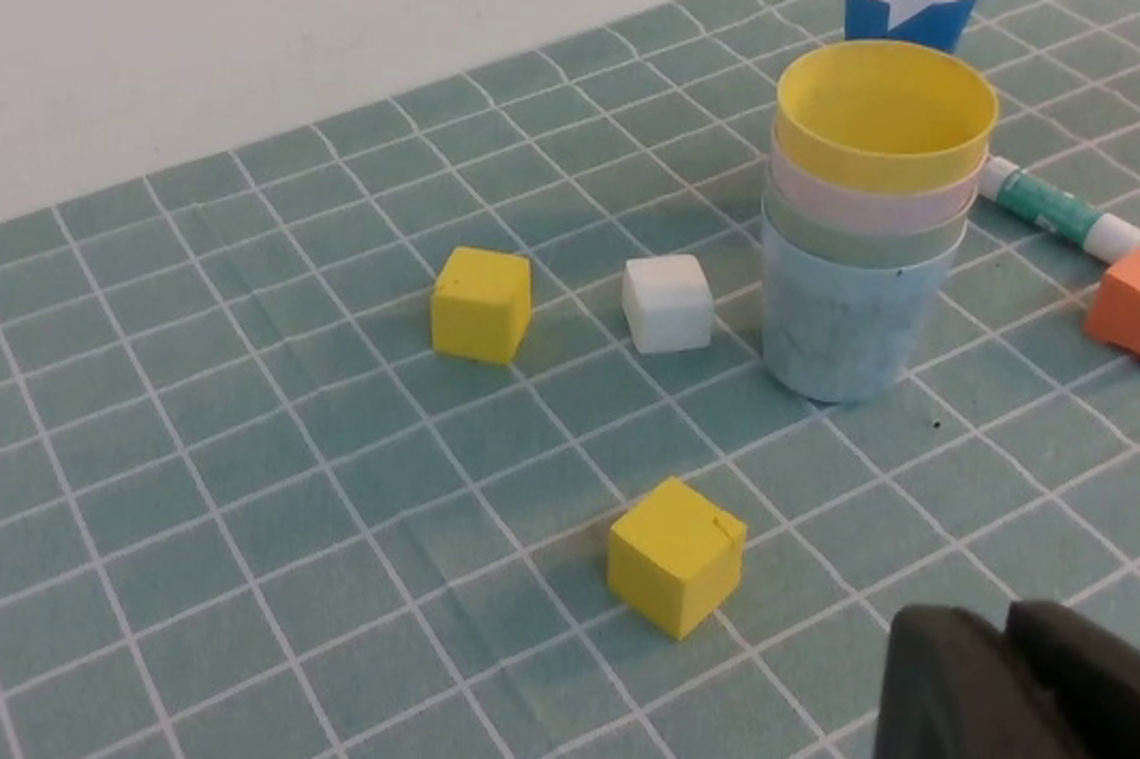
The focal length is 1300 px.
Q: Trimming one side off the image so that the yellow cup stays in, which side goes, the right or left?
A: left
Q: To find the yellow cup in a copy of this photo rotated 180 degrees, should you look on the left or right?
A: left
